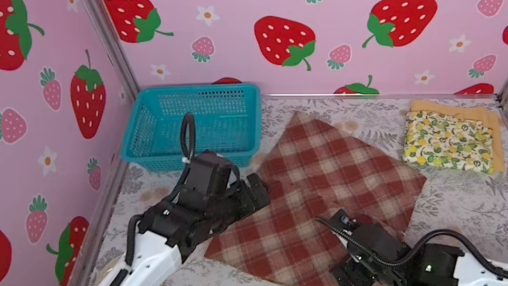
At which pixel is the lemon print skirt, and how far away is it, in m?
(460, 144), 1.079 m
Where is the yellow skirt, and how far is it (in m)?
(479, 114), 1.182 m
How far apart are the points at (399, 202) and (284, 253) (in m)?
0.311
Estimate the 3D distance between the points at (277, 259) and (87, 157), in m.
0.560
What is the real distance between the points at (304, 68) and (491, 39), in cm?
55.3
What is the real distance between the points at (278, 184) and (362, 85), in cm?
45.2
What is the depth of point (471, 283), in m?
0.522
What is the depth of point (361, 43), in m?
1.134
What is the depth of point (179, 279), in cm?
87.2
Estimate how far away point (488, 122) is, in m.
1.168
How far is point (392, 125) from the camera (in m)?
1.171
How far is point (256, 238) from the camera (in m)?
0.922
